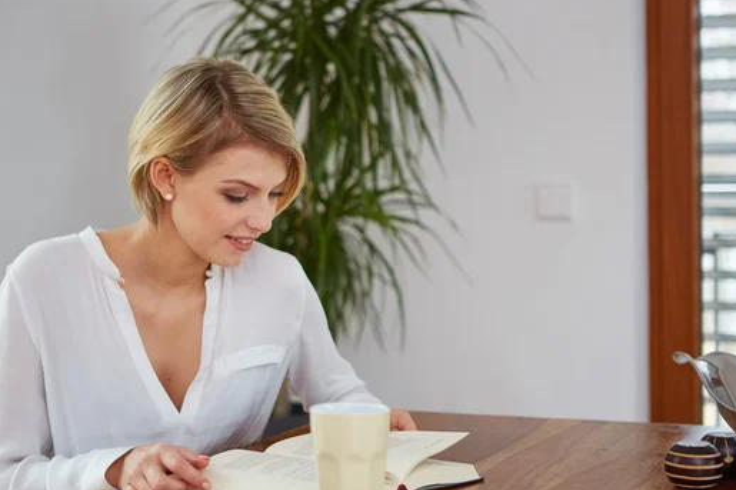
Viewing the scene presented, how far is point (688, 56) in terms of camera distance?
283cm

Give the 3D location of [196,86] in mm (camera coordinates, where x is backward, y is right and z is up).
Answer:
(-1578, -267, 247)

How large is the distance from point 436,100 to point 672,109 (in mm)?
661

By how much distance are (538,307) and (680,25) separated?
90 cm

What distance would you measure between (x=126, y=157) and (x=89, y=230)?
144 cm

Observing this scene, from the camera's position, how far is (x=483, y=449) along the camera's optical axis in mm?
1429

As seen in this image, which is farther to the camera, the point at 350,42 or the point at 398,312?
the point at 398,312

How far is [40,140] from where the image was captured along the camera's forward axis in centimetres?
270

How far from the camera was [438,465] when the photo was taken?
4.33 feet

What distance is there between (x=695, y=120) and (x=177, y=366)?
5.97ft

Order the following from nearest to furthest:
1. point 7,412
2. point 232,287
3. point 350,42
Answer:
point 7,412 < point 232,287 < point 350,42

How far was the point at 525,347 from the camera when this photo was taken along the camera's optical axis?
303 cm

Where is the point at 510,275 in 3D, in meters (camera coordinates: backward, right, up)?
(-3.03, 0.42, -0.09)

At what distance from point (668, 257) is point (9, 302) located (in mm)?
1934

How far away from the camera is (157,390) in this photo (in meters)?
1.55

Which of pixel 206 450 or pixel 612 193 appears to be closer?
pixel 206 450

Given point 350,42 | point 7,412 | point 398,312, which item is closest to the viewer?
point 7,412

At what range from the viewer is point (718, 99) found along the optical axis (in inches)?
113

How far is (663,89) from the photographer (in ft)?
9.37

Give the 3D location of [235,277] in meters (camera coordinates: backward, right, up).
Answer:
(-1.73, -0.23, -0.06)

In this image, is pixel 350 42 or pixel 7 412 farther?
pixel 350 42

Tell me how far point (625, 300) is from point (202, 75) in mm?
1711

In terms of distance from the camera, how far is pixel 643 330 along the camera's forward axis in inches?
115
